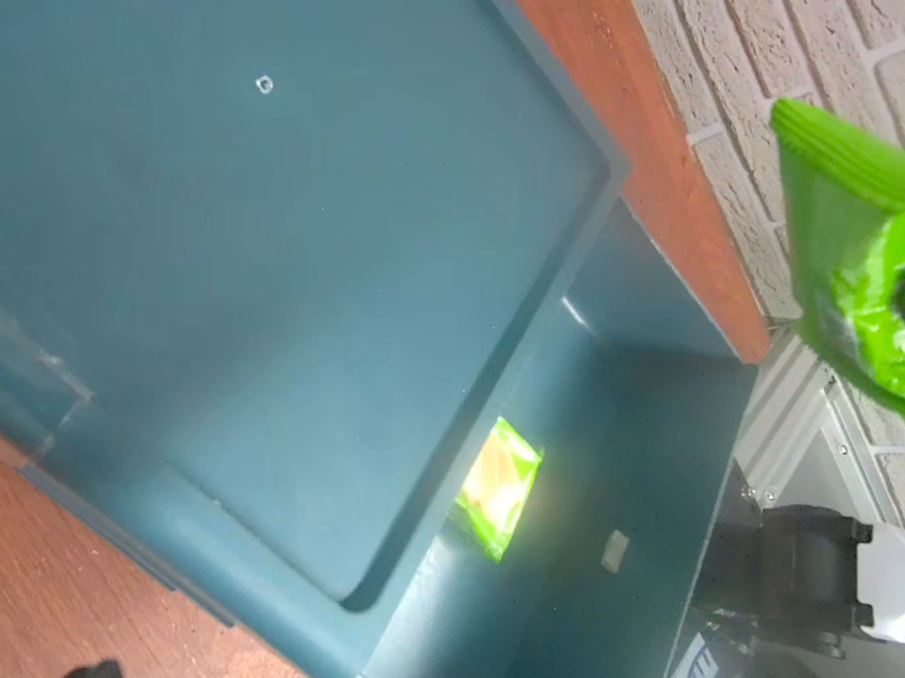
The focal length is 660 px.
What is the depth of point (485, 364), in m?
0.193
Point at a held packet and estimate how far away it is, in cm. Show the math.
Pixel: (852, 250)
Edge pixels: (856, 126), (892, 410)
Apparent size = √((892 − 856)² + (410 − 126)²) = 286 px
Actual size ≈ 7.0 cm
Depth = focal length × actual size / apparent size = 660 × 7.0 / 286 = 16.2 cm
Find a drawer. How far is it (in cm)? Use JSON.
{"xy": [595, 649], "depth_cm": 24.3}
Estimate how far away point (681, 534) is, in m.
0.252
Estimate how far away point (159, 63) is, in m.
0.154
